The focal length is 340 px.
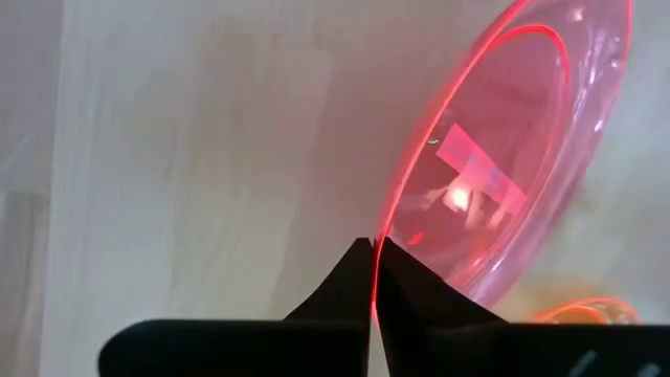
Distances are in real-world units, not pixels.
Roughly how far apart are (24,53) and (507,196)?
20.8 cm

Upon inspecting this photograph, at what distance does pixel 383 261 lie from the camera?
0.086 meters

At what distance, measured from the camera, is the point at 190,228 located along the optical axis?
13.9 centimetres

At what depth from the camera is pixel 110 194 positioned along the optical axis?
12.6cm

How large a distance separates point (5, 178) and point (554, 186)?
24.6 centimetres

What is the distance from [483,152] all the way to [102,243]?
0.172 m

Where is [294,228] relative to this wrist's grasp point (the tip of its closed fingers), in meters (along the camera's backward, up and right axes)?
(-0.042, 0.003, -0.029)

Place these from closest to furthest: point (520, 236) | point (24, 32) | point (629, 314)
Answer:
point (24, 32)
point (520, 236)
point (629, 314)

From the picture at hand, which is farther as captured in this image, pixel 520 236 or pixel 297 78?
pixel 520 236

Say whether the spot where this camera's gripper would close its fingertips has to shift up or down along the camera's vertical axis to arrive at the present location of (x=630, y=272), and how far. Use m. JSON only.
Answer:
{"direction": "down", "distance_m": 0.037}

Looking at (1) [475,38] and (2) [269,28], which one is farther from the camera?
(1) [475,38]

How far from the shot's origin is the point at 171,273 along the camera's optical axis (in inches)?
5.62

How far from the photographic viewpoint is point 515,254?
19.6 cm

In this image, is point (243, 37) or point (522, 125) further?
point (522, 125)

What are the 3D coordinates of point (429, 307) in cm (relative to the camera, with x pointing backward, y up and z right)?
(-6.2, -2.1, 1.7)

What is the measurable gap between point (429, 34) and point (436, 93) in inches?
0.96

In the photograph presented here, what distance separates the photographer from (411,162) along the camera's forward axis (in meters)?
0.157

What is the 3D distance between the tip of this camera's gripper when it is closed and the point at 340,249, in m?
0.053

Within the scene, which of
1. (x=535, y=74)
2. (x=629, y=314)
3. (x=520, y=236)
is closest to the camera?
(x=535, y=74)

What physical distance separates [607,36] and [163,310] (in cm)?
24.6

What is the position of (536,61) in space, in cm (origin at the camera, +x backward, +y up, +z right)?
(-15.9, 6.2, 9.4)

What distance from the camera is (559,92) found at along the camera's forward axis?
169mm

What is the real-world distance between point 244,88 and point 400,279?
0.302 ft

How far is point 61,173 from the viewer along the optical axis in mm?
119

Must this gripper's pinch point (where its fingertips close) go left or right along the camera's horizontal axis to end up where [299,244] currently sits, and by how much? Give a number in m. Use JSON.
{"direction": "left", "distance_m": 0.027}

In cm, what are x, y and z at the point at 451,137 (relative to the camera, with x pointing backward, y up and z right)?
(-15.9, 2.6, 5.3)

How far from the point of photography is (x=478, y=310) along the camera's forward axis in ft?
0.204
